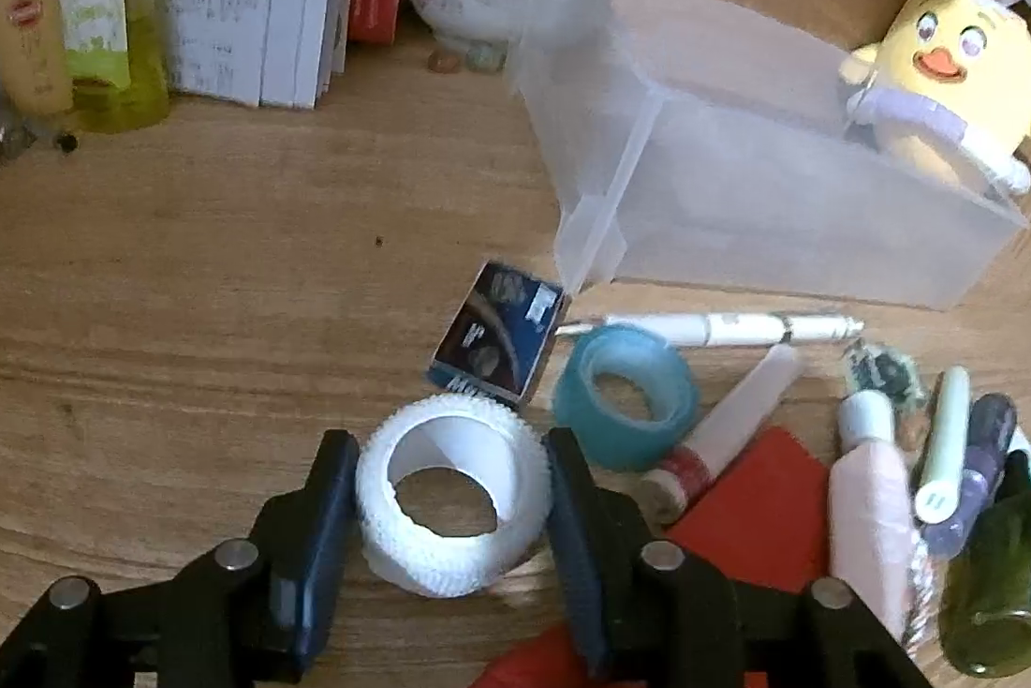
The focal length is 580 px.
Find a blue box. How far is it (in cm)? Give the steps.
Location: (499, 342)
Edges: (454, 317), (548, 358)
Apparent size = √((548 - 454)² + (358 - 317)²) = 103 px
Physical size ≈ 3.0 cm
Distance = focal length · physical size / apparent size = 580 · 3.0 / 103 = 16.9 cm
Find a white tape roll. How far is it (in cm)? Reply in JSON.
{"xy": [442, 561], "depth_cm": 10.1}
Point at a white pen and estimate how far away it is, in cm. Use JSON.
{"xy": [714, 328], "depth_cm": 17.9}
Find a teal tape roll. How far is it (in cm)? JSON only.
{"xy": [625, 395], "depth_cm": 16.6}
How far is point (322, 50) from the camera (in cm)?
22.7
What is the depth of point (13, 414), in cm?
12.6
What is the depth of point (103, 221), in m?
0.181
